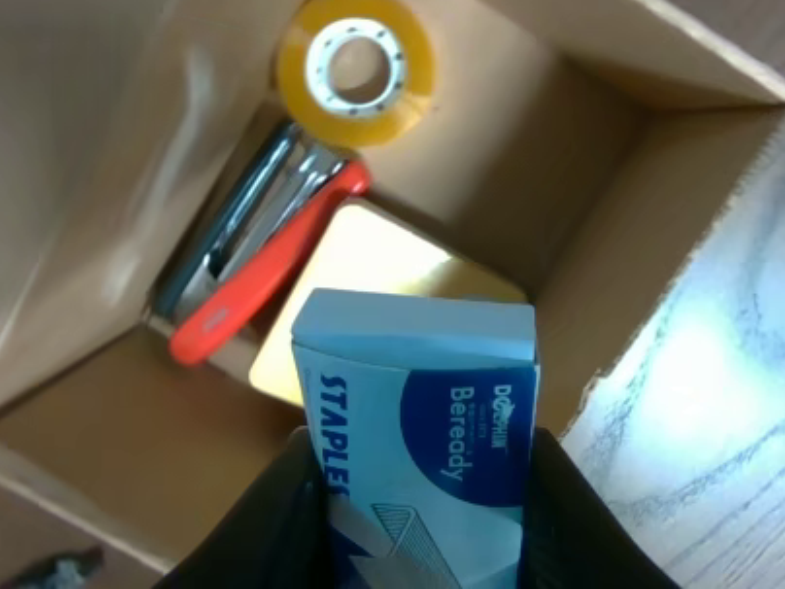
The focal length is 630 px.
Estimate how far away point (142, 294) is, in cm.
23.6
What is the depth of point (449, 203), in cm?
24.5
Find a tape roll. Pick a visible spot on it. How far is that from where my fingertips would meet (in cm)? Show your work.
Where the fingertips would meet: pixel (409, 463), depth ≈ 9.5 cm
Tape roll: pixel (354, 121), depth ≈ 22.7 cm
Ahead = object depth - fingertip depth = 22.7 - 9.5 = 13.2 cm
Right of the fingertips ≈ -2.1 cm
Down from the fingertips ≈ -7.6 cm
Distance = √(ahead² + right² + down²) = √(13.2² + (-2.1)² + (-7.6)²) = 15.4 cm
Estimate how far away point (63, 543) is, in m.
0.286
